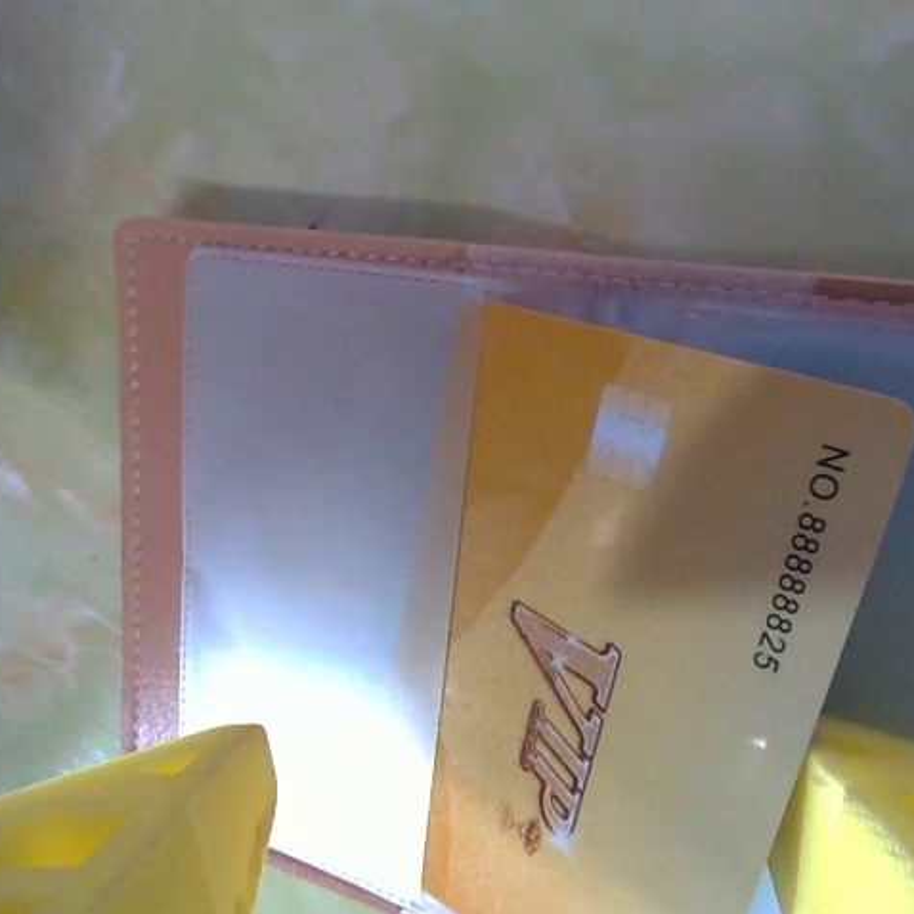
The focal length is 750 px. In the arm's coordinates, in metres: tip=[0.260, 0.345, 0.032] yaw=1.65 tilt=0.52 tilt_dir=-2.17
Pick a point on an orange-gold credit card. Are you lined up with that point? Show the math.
Orange-gold credit card: at (664, 631)
Where the gripper would land: (514, 746)
Offset right in the picture ≈ 0.019 m
Offset up in the picture ≈ 0.018 m
Picture right, in the arm's axes = (cos(yaw), sin(yaw)) = (cos(1.65), sin(1.65)) = (-0.079, 0.997)
Picture up, in the arm's axes = (-sin(yaw), cos(yaw)) = (-0.997, -0.079)
Move = offset right × picture right + offset up × picture up = 0.019 × (-0.079, 0.997) + 0.018 × (-0.997, -0.079) = (-0.019, 0.018) m
New position = tip + move = (0.260, 0.345) + (-0.019, 0.018) = (0.241, 0.363) m
Distance to move = √((-0.019)² + 0.018²) = 0.026 m
Lined up (within 0.02 m)? 0.026 ≥ 0.02, so no
